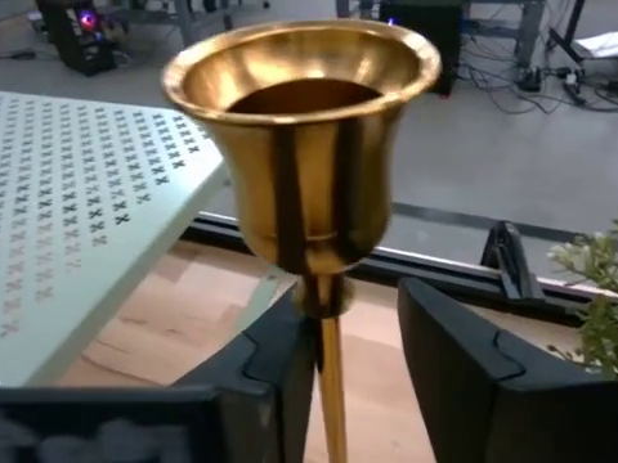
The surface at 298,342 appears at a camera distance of 72 mm.
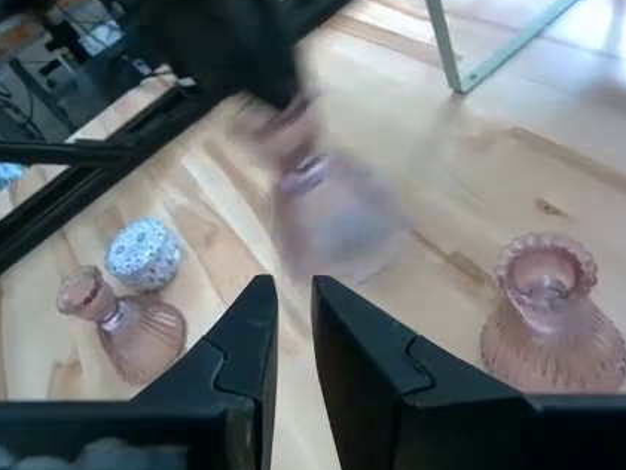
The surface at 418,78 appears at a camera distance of 463 mm.
